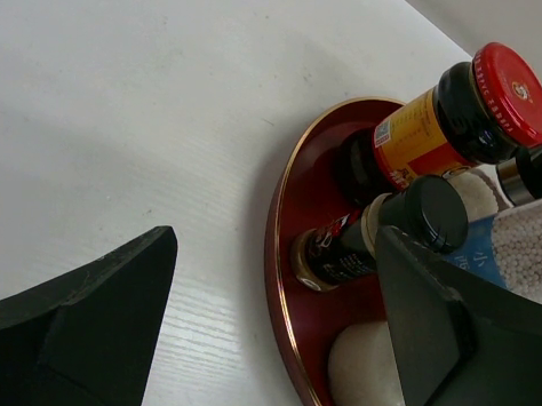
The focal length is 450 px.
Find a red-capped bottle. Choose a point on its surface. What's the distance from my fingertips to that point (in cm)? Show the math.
Where the fingertips would meet: pixel (273, 236), depth ≈ 14.9 cm
Red-capped bottle: pixel (485, 111), depth ≈ 24.0 cm
Forward = object depth - fingertip depth = 24.0 - 14.9 = 9.1 cm
Right of the fingertips ≈ 11.2 cm
Down from the fingertips ≈ -5.7 cm
Total distance = √(forward² + right² + down²) = √(9.1² + 11.2² + (-5.7)²) = 15.5 cm
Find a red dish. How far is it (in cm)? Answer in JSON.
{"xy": [308, 318], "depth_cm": 27.7}
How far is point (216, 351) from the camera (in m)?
0.240
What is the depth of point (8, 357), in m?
0.062
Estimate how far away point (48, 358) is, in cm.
7.2
